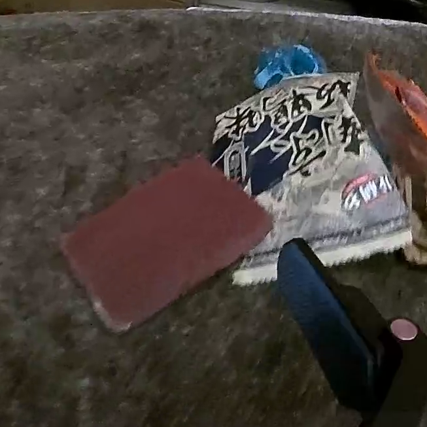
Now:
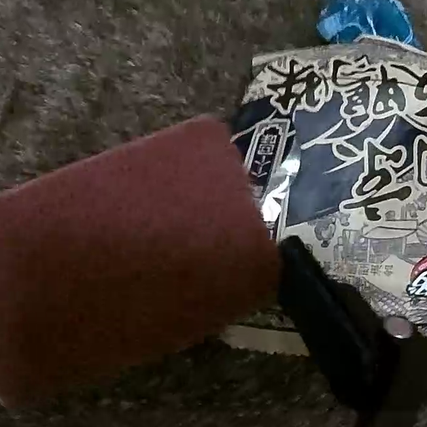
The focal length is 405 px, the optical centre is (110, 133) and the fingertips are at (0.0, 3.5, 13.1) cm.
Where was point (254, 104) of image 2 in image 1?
[220, 141]
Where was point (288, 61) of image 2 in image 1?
[235, 109]
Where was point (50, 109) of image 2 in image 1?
[93, 177]
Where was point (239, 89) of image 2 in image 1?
[209, 137]
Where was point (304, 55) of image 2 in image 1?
[245, 103]
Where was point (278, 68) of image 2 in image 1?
[229, 115]
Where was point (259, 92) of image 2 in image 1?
[221, 133]
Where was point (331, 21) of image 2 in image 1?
[261, 75]
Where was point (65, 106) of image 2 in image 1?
[103, 173]
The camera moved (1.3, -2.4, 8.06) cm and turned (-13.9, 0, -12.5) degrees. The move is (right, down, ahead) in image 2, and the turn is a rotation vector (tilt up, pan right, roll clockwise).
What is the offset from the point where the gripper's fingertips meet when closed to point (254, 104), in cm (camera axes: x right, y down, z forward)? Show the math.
In image 1: (220, 141)
Lens distortion: too large to triangulate
Depth by eye ≈ 13.8 cm
Right of the camera ≈ 5.2 cm
Down from the camera ≈ -1.0 cm
From the fingertips = (right, down, depth) - fingertips = (5.2, -1.0, 13.8) - (0.0, 3.5, 13.1) = (5.2, -4.5, 0.7) cm
Between the fingers? no
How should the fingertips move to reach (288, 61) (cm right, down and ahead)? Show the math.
In image 1: (235, 109)
Lens distortion: too large to triangulate
Depth by eye ≈ 13.9 cm
Right of the camera ≈ 6.7 cm
Down from the camera ≈ -2.7 cm
From the fingertips = (right, down, depth) - fingertips = (6.7, -2.7, 13.9) - (0.0, 3.5, 13.1) = (6.7, -6.2, 0.8) cm
Between the fingers? no
